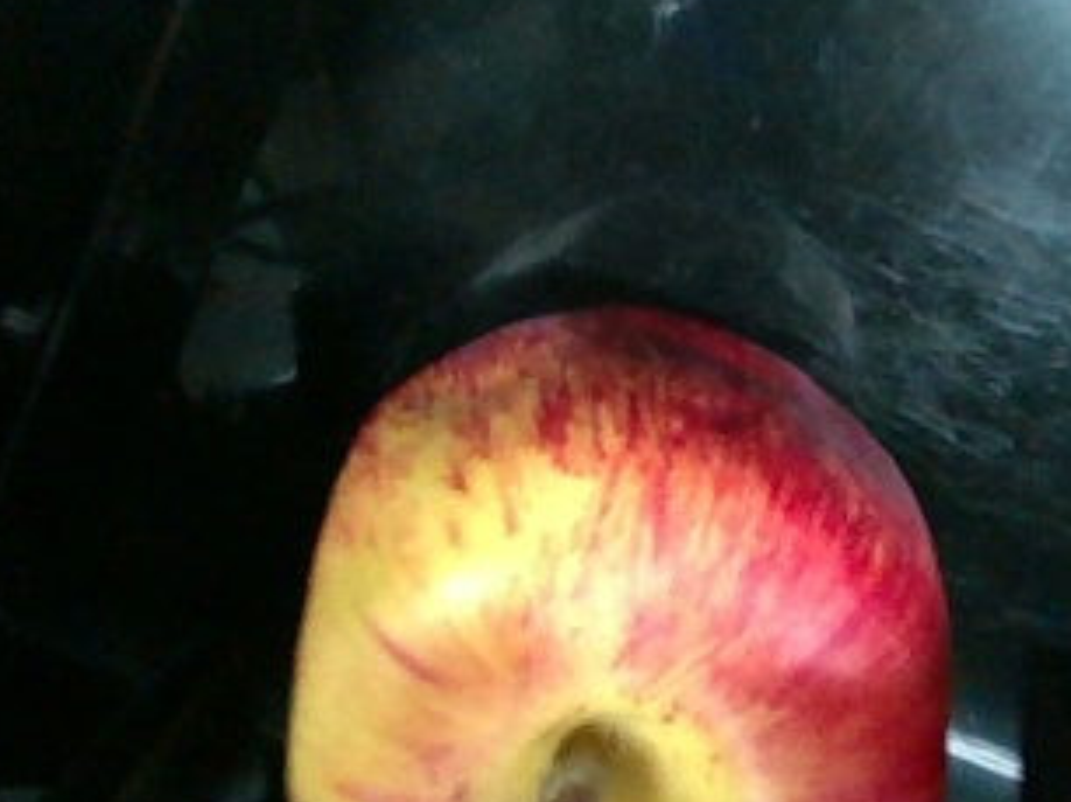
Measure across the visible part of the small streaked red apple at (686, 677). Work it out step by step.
True span ~ 6.0 cm
Endpoints: (295, 677), (946, 677)
Span in pixels = 946 - 295 = 651 px
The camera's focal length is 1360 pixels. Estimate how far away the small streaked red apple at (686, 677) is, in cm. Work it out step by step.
Distance from the camera = focal length * true span / span in pixels = 1360 * 6.0 / 651 = 12.5 cm
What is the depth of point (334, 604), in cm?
12.1
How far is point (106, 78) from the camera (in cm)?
17.3
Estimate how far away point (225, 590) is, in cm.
18.7
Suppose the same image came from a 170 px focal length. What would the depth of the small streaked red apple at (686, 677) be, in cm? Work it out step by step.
Distance from the camera = focal length * true span / span in pixels = 170 * 6.0 / 651 = 1.6 cm
